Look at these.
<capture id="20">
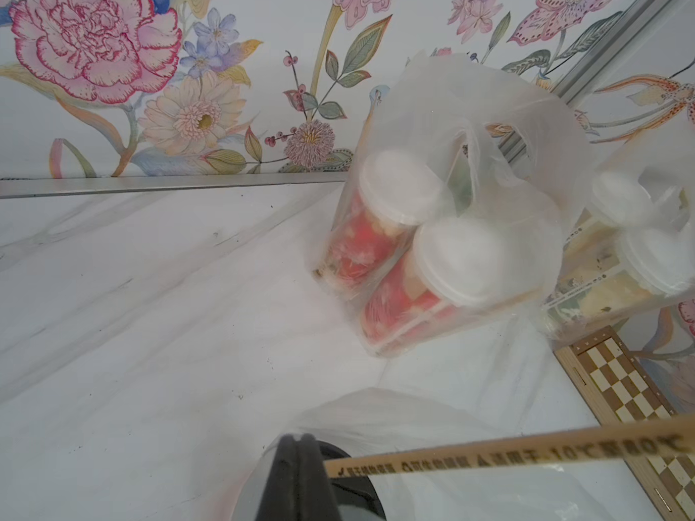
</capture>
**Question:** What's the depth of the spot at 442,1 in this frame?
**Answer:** 46.1 centimeters

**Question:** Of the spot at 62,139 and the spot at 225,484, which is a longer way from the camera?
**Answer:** the spot at 62,139

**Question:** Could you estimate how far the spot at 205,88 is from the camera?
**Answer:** 40.7 centimeters

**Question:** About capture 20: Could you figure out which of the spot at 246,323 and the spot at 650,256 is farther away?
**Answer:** the spot at 650,256

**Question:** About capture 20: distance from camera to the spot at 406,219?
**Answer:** 33.2 centimeters

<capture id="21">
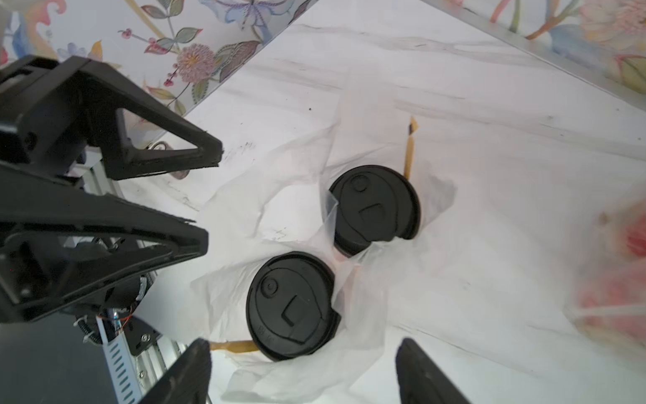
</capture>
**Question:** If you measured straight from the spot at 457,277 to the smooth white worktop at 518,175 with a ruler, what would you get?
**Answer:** 16.4 centimeters

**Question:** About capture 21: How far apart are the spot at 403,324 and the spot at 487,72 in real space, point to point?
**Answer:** 40.2 centimeters

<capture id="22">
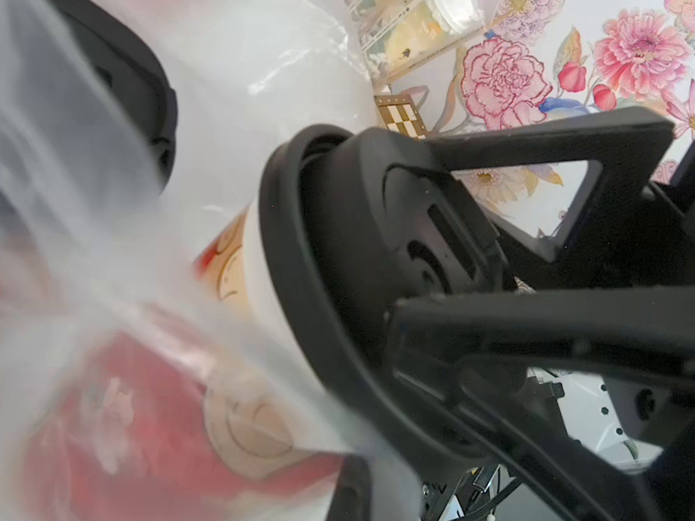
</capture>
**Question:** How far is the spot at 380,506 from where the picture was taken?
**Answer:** 8.2 centimeters

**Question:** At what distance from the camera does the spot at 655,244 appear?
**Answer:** 13.3 centimeters

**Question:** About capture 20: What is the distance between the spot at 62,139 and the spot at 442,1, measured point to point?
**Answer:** 50.6 centimeters

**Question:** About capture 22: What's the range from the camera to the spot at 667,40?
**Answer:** 58.3 centimeters

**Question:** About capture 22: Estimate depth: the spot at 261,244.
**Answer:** 9.6 centimeters

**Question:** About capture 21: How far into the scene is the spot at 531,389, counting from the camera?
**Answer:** 33.5 centimeters

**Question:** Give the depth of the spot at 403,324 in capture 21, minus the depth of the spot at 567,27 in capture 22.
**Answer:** -26.4 centimeters

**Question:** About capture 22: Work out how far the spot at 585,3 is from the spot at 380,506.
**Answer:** 74.7 centimeters

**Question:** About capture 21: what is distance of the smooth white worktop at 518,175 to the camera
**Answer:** 41.8 centimeters

